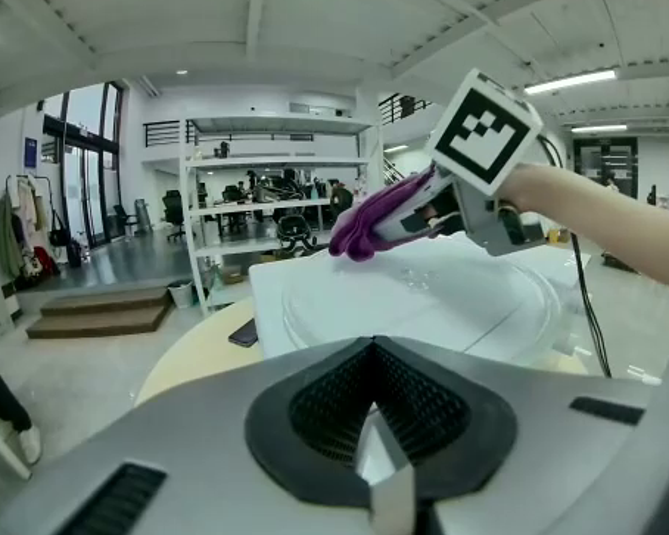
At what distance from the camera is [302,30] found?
1.570m

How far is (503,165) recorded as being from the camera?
121 mm

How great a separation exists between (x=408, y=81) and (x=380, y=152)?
1.479 meters

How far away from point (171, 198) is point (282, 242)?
170.02 inches

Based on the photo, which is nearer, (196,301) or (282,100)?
(196,301)

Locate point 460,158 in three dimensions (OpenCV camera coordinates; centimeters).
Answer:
(9.1, -7.8, 13.3)

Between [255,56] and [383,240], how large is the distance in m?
2.986

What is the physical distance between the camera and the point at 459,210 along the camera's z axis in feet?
0.612

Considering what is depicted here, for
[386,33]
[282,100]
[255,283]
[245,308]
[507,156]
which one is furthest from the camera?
[282,100]

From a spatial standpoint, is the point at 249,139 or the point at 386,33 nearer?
the point at 386,33

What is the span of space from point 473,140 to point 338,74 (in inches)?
122.66

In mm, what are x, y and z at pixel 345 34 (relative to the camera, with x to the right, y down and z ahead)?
(18, -2508, 1642)

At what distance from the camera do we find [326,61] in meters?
2.070

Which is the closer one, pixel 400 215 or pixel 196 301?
pixel 400 215

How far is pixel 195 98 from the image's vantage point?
4999 mm

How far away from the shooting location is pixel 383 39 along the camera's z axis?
5.503ft

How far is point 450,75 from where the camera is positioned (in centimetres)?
229.1

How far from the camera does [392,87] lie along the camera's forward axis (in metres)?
2.452

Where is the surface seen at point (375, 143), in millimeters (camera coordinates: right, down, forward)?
(447, -1444, 2308)

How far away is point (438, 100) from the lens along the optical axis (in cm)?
274.6

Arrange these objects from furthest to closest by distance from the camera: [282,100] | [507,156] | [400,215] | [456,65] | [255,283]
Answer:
[282,100]
[456,65]
[255,283]
[400,215]
[507,156]

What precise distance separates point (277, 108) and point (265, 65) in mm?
4981

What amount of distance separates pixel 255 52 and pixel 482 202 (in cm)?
290.1
